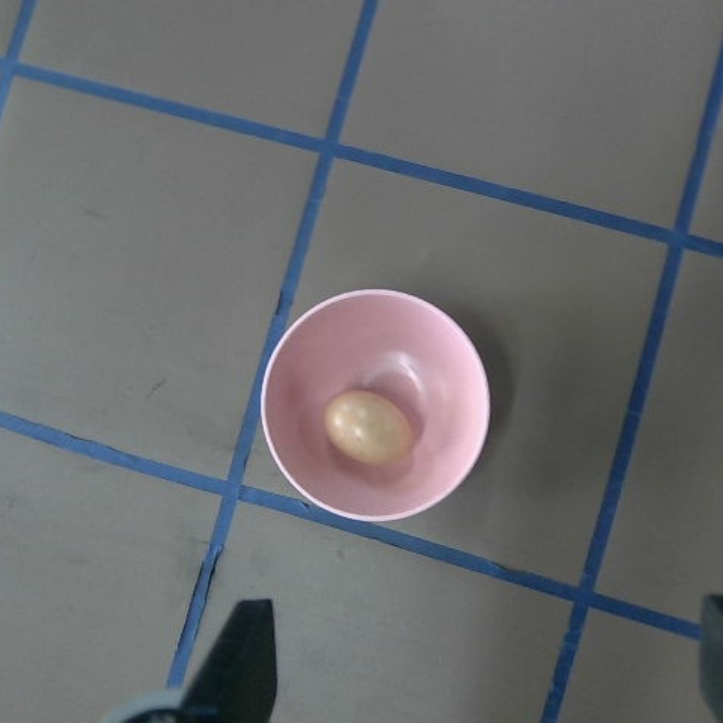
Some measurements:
The left/right gap between the gripper fingers and the egg measures 2.0 inches to the left.
The forward distance from the fingertips along the tool axis to the egg is 10.5 inches.
